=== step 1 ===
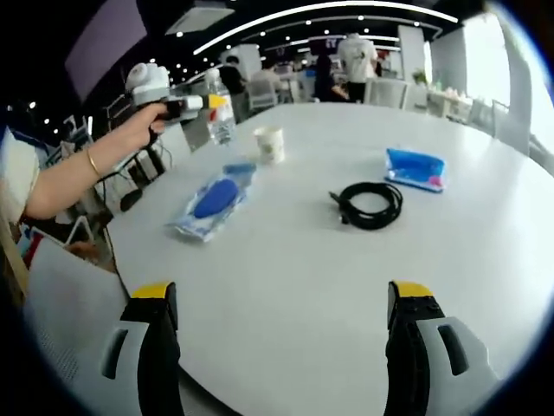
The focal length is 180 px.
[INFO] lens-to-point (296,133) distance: 56.4 centimeters
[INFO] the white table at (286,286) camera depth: 19.5 centimeters
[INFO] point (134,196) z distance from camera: 44.2 centimeters
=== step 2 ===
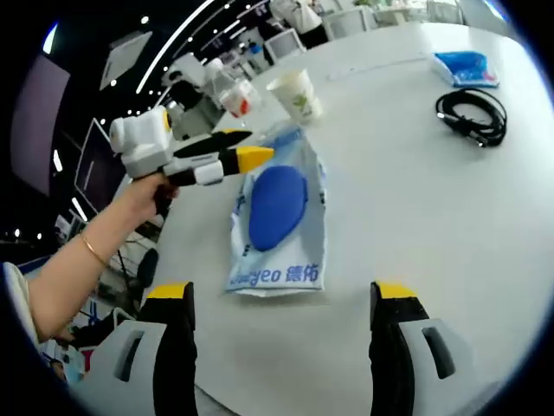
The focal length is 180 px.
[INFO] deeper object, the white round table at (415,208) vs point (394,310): the white round table at (415,208)
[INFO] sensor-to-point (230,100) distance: 25.7 centimeters
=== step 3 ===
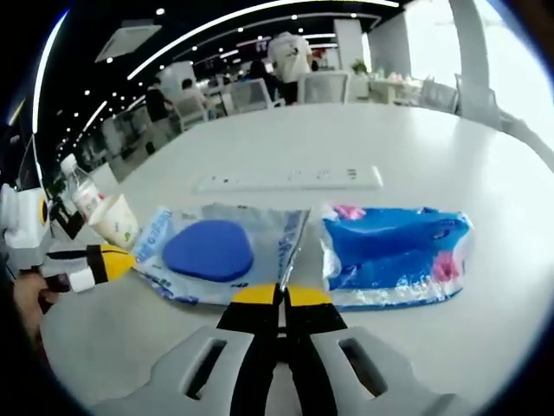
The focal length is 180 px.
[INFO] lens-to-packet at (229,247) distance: 16.6 centimeters
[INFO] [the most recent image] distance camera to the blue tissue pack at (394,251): 12.1 centimeters
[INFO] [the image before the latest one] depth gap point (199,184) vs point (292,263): 5.0 centimeters
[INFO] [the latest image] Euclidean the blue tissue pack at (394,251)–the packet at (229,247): 14.4 centimeters
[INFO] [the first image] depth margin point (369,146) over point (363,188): 12.6 centimeters
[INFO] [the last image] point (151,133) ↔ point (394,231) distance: 488.9 centimeters
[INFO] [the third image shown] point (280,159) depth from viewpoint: 31.6 centimeters
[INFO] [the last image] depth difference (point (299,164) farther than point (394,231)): 17.2 centimeters
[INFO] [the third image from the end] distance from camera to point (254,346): 14.5 centimeters
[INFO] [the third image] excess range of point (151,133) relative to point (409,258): 327.9 centimeters
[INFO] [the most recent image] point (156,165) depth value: 47.6 centimeters
